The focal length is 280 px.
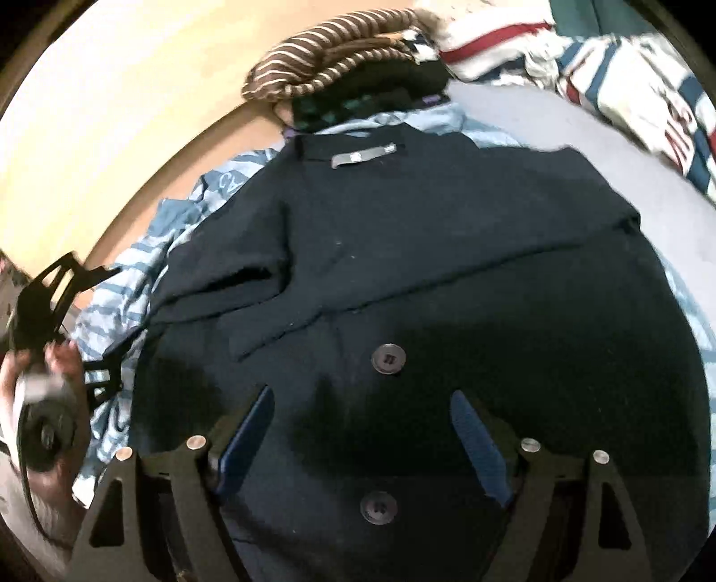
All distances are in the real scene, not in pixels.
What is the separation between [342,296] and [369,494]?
12.9cm

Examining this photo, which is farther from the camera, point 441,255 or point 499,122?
point 499,122

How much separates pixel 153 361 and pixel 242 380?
0.122 meters

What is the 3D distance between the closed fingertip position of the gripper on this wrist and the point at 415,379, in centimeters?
3.8

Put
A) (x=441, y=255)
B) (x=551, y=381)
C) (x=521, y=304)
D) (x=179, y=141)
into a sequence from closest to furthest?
(x=551, y=381)
(x=521, y=304)
(x=441, y=255)
(x=179, y=141)

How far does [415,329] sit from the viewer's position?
16.7cm

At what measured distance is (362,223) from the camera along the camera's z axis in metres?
0.221

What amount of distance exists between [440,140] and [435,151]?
0.076ft

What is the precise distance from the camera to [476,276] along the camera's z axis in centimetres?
17.0

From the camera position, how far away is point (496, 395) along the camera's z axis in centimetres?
13.0

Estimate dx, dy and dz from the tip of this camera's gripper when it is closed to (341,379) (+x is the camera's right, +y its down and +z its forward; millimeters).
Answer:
(-12, 5, 38)

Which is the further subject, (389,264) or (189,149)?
(189,149)

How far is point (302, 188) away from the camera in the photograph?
0.875 ft

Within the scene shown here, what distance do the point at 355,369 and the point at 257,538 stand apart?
133mm

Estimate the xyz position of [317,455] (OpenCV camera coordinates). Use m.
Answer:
(-0.025, 0.084, 0.146)

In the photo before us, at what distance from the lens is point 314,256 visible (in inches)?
8.53

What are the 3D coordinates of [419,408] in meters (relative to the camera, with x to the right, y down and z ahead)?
(0.033, 0.053, 0.142)

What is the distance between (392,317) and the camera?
0.177 metres

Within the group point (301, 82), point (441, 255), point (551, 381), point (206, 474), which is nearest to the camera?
point (206, 474)

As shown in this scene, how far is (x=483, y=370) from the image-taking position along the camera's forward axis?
5.50 inches

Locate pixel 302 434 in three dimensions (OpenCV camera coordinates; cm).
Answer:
(-3.5, 7.5, 15.6)

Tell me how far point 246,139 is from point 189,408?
45.1 centimetres

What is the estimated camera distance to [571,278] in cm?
14.3

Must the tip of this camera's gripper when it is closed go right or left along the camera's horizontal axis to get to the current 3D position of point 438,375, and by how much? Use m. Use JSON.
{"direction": "right", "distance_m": 0.044}

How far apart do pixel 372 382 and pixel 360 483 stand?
0.198 feet

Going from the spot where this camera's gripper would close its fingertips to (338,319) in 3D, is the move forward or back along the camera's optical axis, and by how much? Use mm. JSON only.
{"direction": "forward", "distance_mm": 59}

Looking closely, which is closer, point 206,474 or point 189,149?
point 206,474
